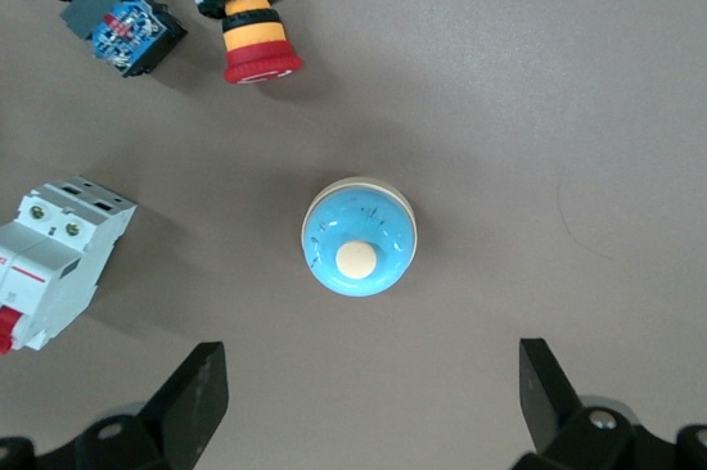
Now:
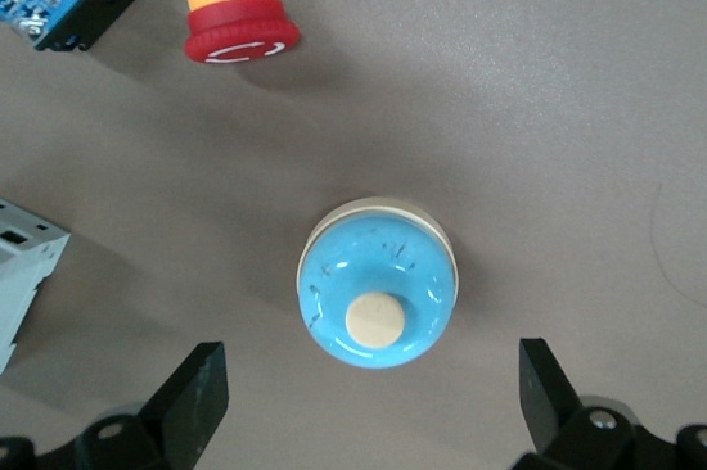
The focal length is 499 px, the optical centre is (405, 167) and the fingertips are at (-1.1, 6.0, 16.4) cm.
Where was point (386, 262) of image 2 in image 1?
[364, 220]
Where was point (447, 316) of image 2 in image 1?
[409, 260]
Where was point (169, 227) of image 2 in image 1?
[208, 199]
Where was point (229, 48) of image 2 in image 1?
[255, 75]
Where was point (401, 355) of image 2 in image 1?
[375, 285]
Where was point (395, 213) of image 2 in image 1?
[370, 187]
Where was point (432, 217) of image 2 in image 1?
[397, 189]
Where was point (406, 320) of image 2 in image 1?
[377, 259]
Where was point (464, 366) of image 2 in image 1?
[423, 299]
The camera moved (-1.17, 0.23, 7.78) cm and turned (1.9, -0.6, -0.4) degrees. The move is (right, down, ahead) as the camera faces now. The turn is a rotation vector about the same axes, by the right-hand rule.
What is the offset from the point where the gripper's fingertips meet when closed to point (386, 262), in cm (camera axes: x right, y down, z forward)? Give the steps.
In image 1: (364, 220)
Lens distortion: small
With the camera's turn undone = (364, 220) rotated by (-1.9, 0.6, 0.4) degrees = (369, 236)
Parallax in y = 236 - 262 = -26 px
Pixels from centre = 236 - 167 = 69 px
Depth = (focal length · move down - pixels from centre · move ahead) / parallax = (499 · 0.23 - 69 · 7.78) / (-26) = (114.77 - 536.82) / (-26) = -422.05 / (-26) = 16.2 cm
Right of the camera = (x - centre x) · depth / focal length = (386 - 405) · 16.2 / 499 = -0.6 cm
Down from the camera = (y - centre y) · depth / focal length = (262 - 167) · 16.2 / 499 = 3.1 cm
Offset = (right, down, depth) - fingertips = (-0.6, 3.1, 16.2) - (-1.1, 6.0, 16.4) = (0.5, -2.9, -0.2) cm
Would the fingertips close on that exact spot? no
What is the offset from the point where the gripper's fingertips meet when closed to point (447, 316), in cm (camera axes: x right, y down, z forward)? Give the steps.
In image 1: (409, 260)
Lens distortion: small
With the camera's turn undone = (409, 260) rotated by (-1.9, 0.6, 0.4) degrees = (414, 277)
Parallax in y = 277 - 316 = -39 px
Pixels from centre = 277 - 167 = 110 px
Depth = (focal length · move down - pixels from centre · move ahead) / parallax = (499 · 0.23 - 110 · 7.78) / (-39) = (114.77 - 855.8) / (-39) = -741.03 / (-39) = 19.0 cm
Right of the camera = (x - centre x) · depth / focal length = (447 - 405) · 19.0 / 499 = 1.6 cm
Down from the camera = (y - centre y) · depth / focal length = (316 - 167) · 19.0 / 499 = 5.7 cm
Offset = (right, down, depth) - fingertips = (1.6, 5.7, 19.0) - (-1.1, 6.0, 16.4) = (2.7, -0.3, 2.6) cm
Would the fingertips close on that exact spot? no
